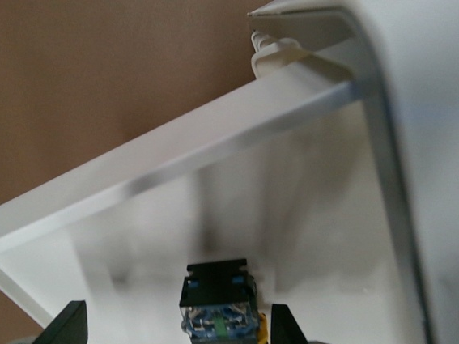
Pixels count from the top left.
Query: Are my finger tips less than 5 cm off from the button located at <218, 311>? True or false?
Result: true
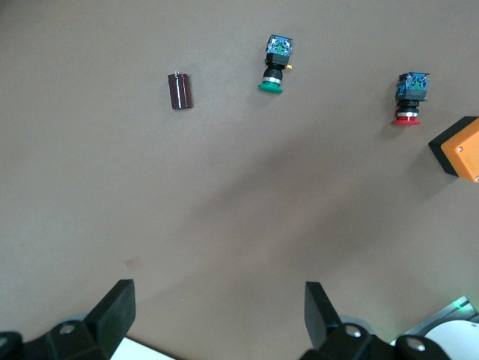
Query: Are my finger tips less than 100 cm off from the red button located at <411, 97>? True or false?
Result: true
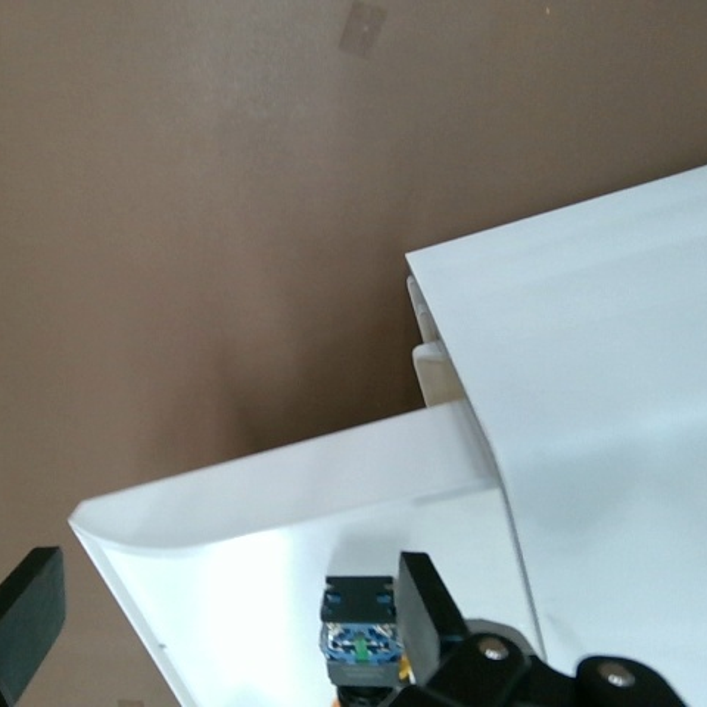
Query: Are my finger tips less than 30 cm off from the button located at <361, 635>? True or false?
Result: true
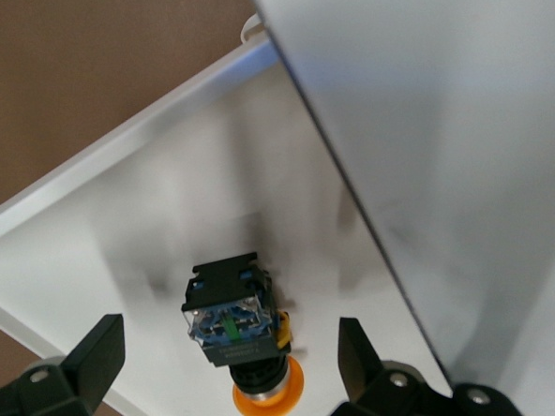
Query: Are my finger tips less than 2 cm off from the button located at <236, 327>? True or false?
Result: true
